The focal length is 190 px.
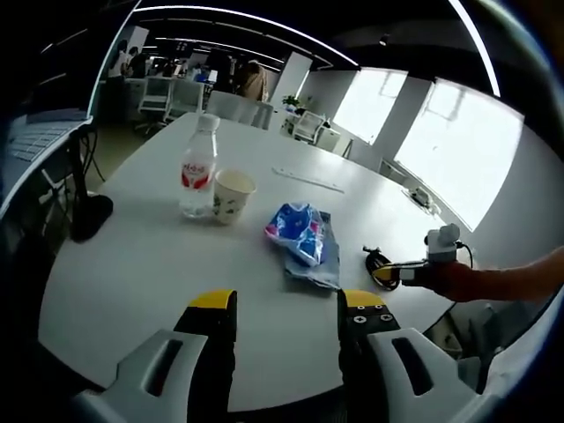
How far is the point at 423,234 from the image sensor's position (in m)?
0.762

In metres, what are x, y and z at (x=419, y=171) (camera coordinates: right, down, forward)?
(1.954, -0.572, 2.208)

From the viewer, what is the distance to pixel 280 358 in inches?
6.79

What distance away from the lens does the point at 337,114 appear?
3994 mm

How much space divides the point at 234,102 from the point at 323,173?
2.461 feet

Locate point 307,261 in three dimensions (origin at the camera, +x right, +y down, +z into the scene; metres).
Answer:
(0.033, 0.084, 0.298)

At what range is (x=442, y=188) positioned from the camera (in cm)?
187.2

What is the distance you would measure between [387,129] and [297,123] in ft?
5.315

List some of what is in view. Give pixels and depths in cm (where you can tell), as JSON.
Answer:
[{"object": "water bottle", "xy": [196, 176]}, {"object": "blue plastic packet", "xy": [304, 238], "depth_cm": 31.4}, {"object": "thin pale strip", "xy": [308, 180], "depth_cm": 64.7}]

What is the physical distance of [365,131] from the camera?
322.1 centimetres

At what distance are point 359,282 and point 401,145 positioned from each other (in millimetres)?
2931

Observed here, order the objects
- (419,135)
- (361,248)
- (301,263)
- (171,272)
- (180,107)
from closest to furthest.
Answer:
1. (171,272)
2. (301,263)
3. (361,248)
4. (180,107)
5. (419,135)

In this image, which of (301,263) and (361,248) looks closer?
(301,263)

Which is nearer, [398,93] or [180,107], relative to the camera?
[180,107]

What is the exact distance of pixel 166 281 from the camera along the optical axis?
0.626ft

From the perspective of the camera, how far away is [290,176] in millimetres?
606

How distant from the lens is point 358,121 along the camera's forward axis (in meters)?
3.399

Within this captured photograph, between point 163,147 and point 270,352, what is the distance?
56.8 centimetres
